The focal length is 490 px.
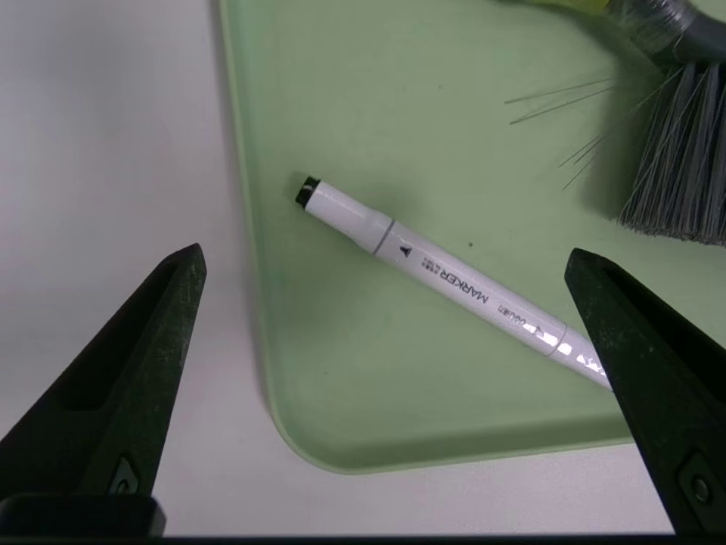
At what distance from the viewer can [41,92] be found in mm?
194

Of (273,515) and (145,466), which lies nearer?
(145,466)

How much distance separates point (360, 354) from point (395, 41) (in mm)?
128

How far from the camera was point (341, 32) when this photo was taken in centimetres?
19.4

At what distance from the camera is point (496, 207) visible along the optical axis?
20.2 centimetres

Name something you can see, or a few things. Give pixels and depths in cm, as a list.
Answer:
- marker (454, 284): 18.8 cm

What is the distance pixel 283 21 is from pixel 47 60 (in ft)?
0.322

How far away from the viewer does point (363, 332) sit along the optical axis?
20.4 centimetres

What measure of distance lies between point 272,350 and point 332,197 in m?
0.068

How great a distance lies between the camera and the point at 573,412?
8.29 inches

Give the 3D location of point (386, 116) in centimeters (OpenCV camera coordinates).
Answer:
(0.9, -6.3, 19.7)

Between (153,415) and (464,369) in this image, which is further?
(464,369)

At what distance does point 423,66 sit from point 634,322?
0.141 meters

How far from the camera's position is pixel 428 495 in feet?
0.698

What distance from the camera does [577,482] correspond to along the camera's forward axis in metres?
0.215

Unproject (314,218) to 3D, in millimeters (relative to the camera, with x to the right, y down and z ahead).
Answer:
(-20, -22, 199)

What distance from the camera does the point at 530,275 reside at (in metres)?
0.205

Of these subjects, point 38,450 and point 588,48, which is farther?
point 588,48
